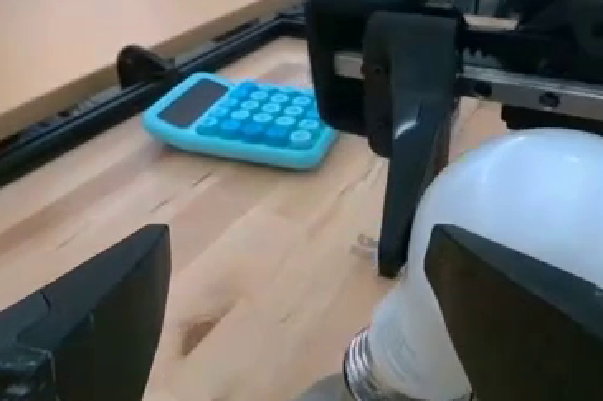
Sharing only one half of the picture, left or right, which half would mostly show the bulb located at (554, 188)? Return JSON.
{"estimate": "right"}

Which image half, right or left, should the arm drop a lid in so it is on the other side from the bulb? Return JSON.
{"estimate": "left"}

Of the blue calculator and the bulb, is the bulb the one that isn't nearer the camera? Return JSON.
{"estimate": "no"}

